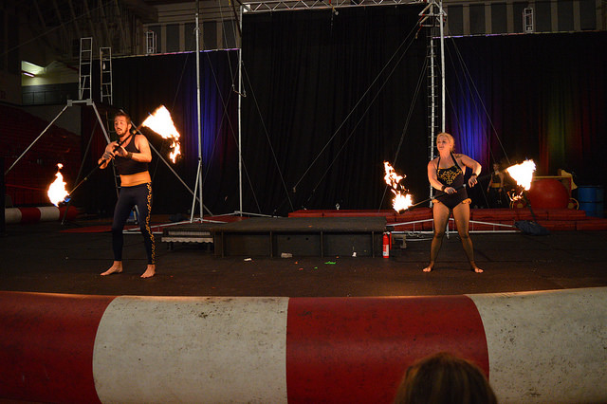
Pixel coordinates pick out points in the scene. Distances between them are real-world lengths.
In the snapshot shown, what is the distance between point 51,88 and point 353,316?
27.4 meters

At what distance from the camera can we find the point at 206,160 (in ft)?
48.7

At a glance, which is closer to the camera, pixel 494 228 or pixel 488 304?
pixel 488 304

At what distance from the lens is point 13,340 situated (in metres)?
1.81

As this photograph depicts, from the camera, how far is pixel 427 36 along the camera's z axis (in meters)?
11.6

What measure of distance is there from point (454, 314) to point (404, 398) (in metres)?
1.05

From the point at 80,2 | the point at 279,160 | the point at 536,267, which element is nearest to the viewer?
the point at 536,267

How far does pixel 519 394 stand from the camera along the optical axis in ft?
5.51

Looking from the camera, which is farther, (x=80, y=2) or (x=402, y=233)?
(x=80, y=2)

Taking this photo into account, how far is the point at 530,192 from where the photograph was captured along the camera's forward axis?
1155cm

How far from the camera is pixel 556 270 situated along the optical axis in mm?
5152

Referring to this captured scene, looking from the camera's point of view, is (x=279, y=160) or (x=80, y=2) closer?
(x=279, y=160)

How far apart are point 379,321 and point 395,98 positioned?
12.2 m

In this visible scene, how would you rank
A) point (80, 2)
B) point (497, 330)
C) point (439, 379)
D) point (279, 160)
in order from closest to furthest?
point (439, 379), point (497, 330), point (279, 160), point (80, 2)

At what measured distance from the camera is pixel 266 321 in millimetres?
1741

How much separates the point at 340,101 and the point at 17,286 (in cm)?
1060

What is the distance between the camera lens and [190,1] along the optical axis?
20.8m

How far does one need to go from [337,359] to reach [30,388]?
4.53ft

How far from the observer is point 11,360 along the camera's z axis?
1.80m

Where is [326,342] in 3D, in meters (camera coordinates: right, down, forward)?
(0.09, 0.58, 1.65)

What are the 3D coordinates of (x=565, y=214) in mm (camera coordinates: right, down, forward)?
(6382, 312, 9836)

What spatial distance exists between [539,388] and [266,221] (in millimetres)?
6405

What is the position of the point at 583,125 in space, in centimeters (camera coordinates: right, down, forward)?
(936, -255, 1349)
